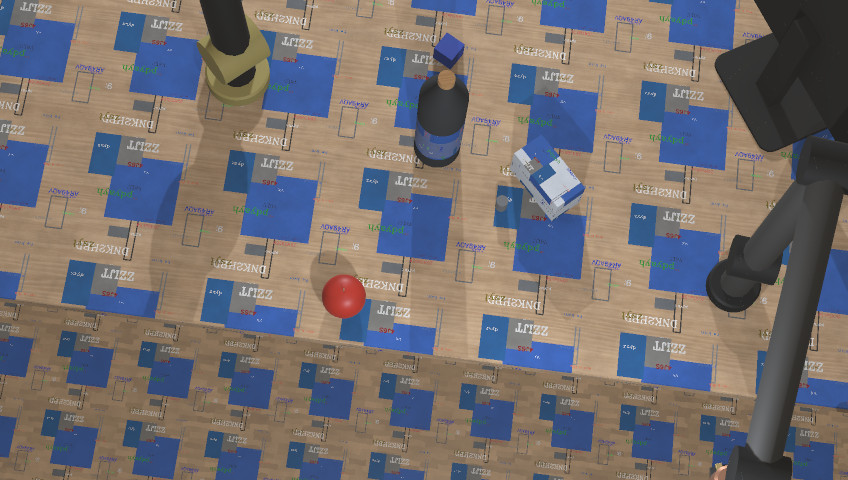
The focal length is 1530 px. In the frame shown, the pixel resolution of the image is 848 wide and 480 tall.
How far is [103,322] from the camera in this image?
3.600 m

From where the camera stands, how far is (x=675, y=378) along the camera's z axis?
9.138 feet

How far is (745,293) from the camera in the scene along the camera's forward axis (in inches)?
109.95

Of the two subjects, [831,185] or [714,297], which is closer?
[831,185]

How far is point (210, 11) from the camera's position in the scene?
8.645 feet

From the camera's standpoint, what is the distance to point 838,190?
2238 millimetres

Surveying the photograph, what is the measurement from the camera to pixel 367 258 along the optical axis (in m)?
2.830

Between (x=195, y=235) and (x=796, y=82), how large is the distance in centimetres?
118.9

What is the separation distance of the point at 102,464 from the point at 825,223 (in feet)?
6.237

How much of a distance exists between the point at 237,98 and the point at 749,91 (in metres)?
0.982

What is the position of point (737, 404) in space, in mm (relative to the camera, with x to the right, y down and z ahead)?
(737, 387, 3609)

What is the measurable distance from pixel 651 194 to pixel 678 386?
14.60 inches

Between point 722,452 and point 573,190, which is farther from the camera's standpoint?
point 722,452

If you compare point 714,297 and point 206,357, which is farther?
point 206,357

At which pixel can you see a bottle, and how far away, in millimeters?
[440,119], 2672 millimeters

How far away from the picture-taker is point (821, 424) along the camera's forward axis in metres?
3.604

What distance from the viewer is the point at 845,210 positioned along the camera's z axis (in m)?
2.904

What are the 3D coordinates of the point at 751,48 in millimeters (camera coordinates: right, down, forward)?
(638, -373, 2990)

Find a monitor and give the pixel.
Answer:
(775,82)
